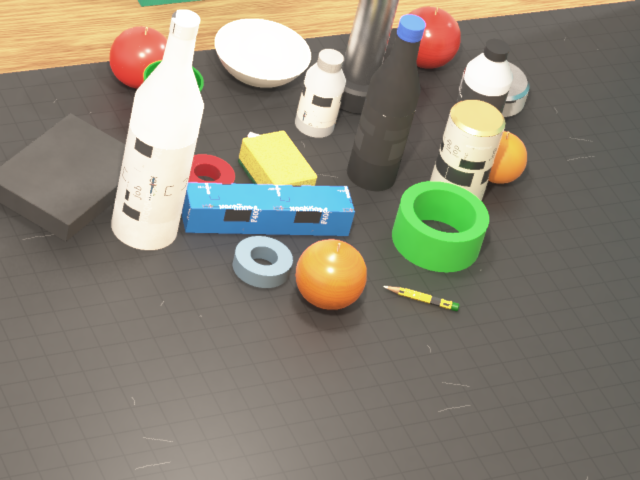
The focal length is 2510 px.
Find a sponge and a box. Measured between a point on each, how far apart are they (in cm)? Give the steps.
Sponge: at (274, 161), depth ≈ 294.1 cm
Box: at (63, 177), depth ≈ 286.4 cm
Gap across the image ≈ 24.0 cm
Depth gap = 294.1 - 286.4 = 7.7 cm
Straight-line distance = √(gap across the image² + depth gap²) = √(24.0² + 7.7²) = 25.2 cm
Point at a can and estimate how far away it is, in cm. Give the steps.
Pixel: (469, 146)
Edges: (457, 184), (482, 102)
Apparent size = √((482 - 457)² + (184 - 102)²) = 86 px
Actual size ≈ 10.1 cm
Distance from the camera = focal length × actual size / apparent size = 2510 × 10.1 / 86 = 294.8 cm
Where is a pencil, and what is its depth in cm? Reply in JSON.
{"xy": [424, 298], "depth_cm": 285.9}
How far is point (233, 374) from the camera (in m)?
2.718
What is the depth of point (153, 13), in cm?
420.4
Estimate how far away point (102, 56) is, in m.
4.091
